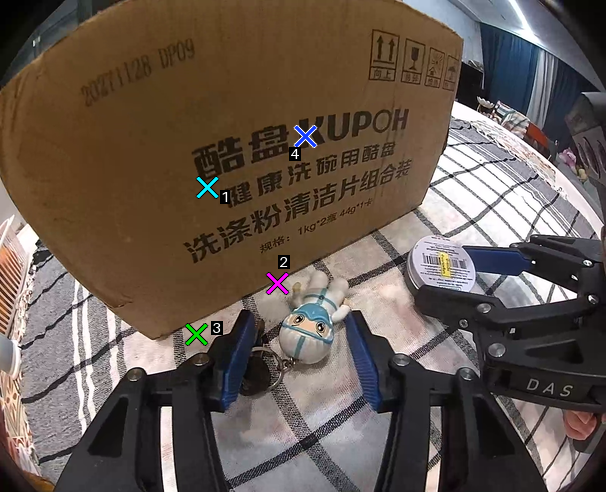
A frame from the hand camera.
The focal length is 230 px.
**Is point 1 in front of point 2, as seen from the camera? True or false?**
True

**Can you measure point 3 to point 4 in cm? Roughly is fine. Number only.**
12

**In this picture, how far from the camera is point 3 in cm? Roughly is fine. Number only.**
12

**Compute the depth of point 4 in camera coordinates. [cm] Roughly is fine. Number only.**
8

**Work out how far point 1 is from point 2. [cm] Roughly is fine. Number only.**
8

